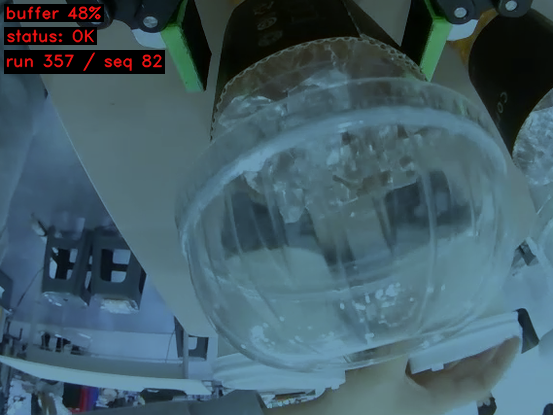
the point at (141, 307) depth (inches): 119.1
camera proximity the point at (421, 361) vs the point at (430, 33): point at (430, 33)
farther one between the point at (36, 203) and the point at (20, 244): point at (20, 244)
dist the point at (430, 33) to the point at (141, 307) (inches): 132.2
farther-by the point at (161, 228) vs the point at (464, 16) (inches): 10.6
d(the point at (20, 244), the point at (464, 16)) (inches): 107.0
